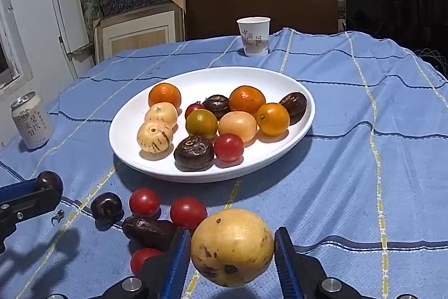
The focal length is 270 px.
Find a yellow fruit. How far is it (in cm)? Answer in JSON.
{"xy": [232, 246], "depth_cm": 11.2}
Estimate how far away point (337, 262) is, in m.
0.182
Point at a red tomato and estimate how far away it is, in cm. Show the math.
Location: (187, 213)
Edges: (176, 224), (198, 200)
Apparent span = √((198 − 176)² + (224 − 200)²) = 33 px
True span ≈ 2.7 cm
Distance = focal length × true span / apparent span = 270 × 2.7 / 33 = 22.1 cm
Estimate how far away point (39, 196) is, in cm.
16.3
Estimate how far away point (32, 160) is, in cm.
35.2
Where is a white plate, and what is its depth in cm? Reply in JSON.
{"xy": [199, 84], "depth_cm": 41.1}
